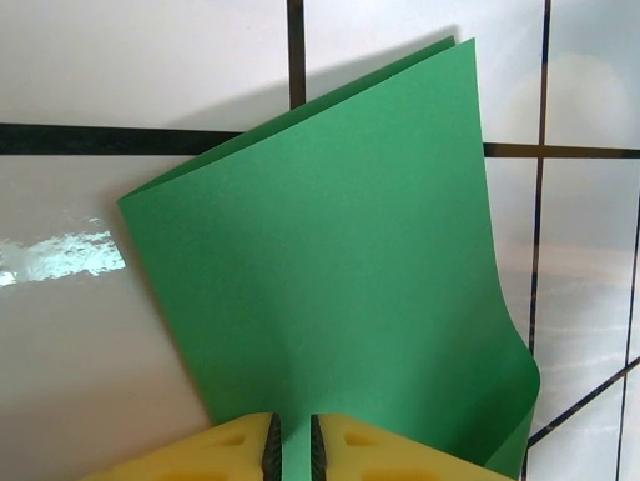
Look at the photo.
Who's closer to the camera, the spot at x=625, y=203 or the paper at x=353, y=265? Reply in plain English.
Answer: The nearer to the camera, of the spot at x=625, y=203 and the paper at x=353, y=265, is the paper at x=353, y=265.
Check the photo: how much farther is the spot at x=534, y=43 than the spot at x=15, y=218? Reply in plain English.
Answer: Taking the spot at x=15, y=218 as the reference, the spot at x=534, y=43 is farther away by 8.9 centimetres.
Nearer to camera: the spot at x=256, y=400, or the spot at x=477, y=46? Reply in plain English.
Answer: For the spot at x=256, y=400 versus the spot at x=477, y=46, closer to the camera is the spot at x=256, y=400.
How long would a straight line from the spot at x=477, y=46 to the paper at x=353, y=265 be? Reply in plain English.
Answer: The spot at x=477, y=46 and the paper at x=353, y=265 sit about 7.1 centimetres from each other.
